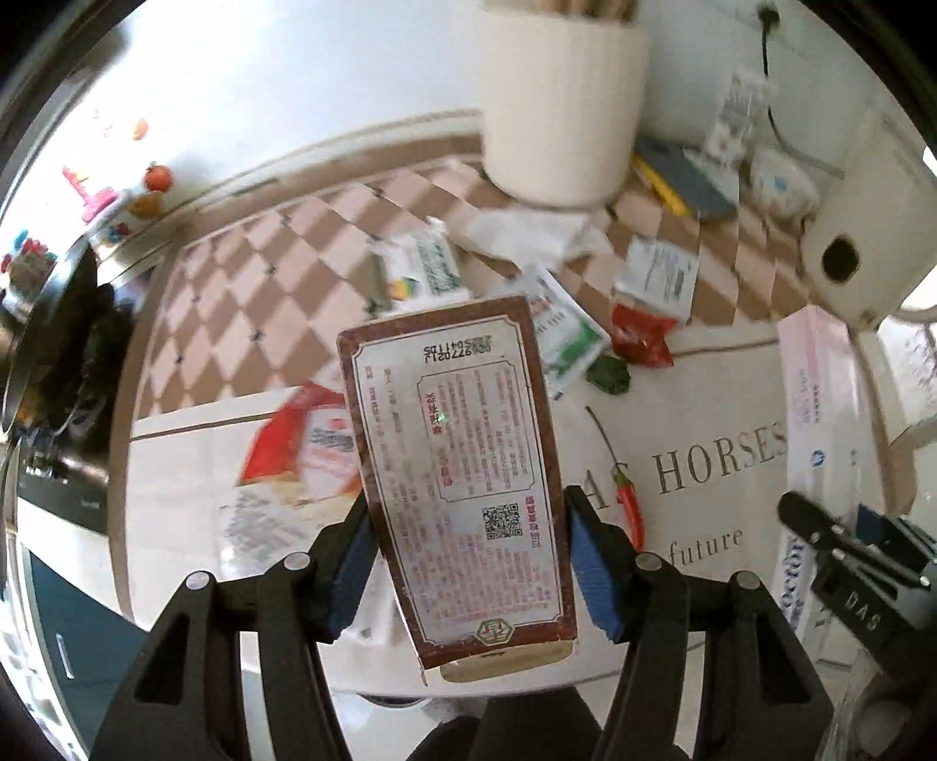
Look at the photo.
### What's the actual width across the flat brown-bordered box?
6.0 centimeters.

### Okay, the checkered cloth versus the green leaf scrap: which one's closer to the camera?
The green leaf scrap.

### Next: the flat brown-bordered box or the red snack bag, which is closer to the camera?
The flat brown-bordered box.

### Is it the dark book or the red wrapper that's closer to the camera?
The red wrapper.

### For this image, determine the depth of the red chili.
24.1 centimeters.

### Estimate how far from the lens the white cylinder container is.
22.2 centimeters.

